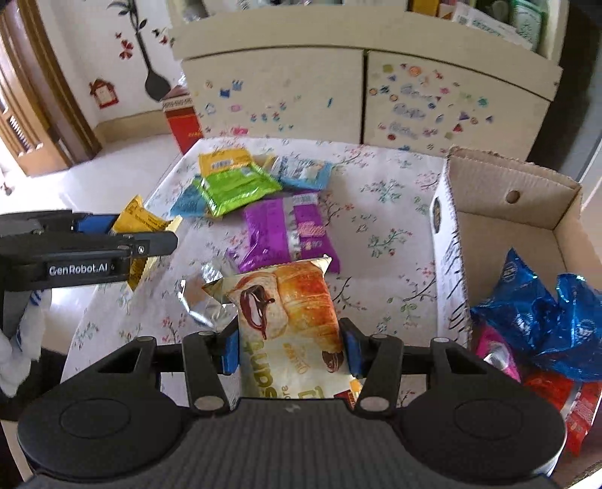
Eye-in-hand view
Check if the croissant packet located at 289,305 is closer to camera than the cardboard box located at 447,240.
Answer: Yes
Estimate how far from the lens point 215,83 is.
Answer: Around 34.4 cm
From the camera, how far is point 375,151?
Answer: Around 37.1 cm
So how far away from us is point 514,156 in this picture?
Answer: Around 30.1 cm
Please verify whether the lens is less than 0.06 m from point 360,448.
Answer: Yes
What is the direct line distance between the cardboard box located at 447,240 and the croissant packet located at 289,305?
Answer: Around 16.8 cm
